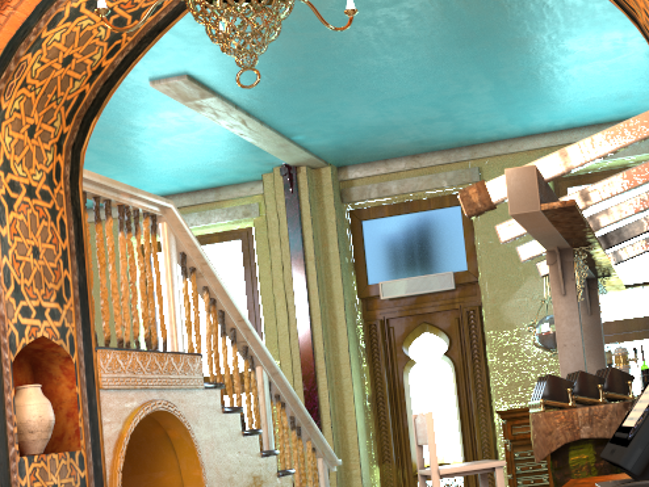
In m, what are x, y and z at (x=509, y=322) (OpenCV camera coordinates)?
(2.17, 0.92, 12.92)

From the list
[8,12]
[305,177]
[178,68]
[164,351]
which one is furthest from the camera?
[305,177]

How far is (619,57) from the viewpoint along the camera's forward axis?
10.4 meters

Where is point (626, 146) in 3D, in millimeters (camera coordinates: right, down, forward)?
(1722, -564, 6323)

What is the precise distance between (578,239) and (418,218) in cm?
638

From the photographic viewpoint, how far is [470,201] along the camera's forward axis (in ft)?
21.5

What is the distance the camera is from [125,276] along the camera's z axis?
25.7ft

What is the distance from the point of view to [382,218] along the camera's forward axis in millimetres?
13751

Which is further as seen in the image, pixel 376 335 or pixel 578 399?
pixel 376 335

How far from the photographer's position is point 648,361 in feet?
40.8

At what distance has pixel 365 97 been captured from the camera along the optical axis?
36.2 ft

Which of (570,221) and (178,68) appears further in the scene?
(178,68)

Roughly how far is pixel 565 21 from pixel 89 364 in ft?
15.9

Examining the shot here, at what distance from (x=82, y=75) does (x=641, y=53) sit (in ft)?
18.3

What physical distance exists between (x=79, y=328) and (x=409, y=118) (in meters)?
5.76

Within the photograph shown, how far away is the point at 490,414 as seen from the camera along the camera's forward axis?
42.6 feet

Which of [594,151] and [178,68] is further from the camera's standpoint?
[178,68]

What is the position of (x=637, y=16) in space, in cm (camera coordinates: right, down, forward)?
(169, -125, 604)

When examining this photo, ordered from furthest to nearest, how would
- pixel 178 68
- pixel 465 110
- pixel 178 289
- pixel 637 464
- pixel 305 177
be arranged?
pixel 305 177 > pixel 465 110 > pixel 178 68 > pixel 178 289 > pixel 637 464

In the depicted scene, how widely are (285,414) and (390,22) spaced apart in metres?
3.61

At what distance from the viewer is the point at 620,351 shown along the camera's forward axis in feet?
30.7

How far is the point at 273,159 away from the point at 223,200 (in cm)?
135

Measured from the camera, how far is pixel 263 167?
1343 centimetres
